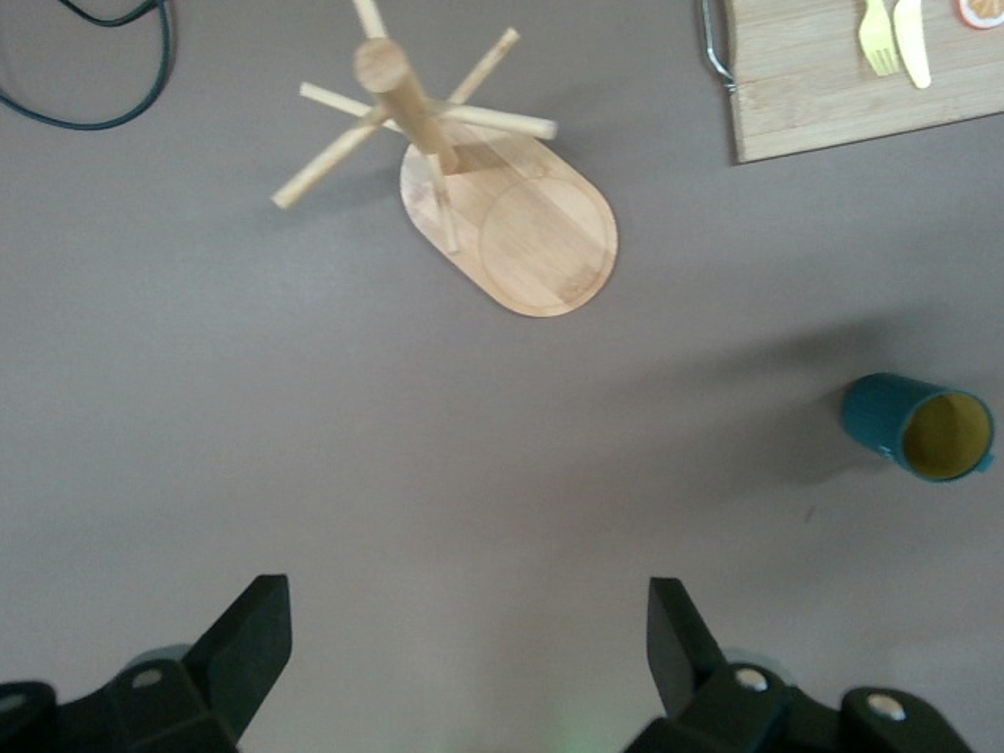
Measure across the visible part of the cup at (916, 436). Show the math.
True size ≈ 7.8 cm
Edges: (908, 469), (929, 385)
Size in the image = √((929 − 908)² + (469 − 385)²) = 87 px
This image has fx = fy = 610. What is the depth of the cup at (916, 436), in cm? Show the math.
Depth = focal length × true size / size in the image = 610 × 7.8 / 87 = 54.7 cm
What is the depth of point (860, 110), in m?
0.537
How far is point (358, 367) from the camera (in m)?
0.602
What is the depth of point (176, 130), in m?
0.561
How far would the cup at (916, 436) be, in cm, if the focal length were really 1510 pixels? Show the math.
Depth = focal length × true size / size in the image = 1510 × 7.8 / 87 = 135.4 cm
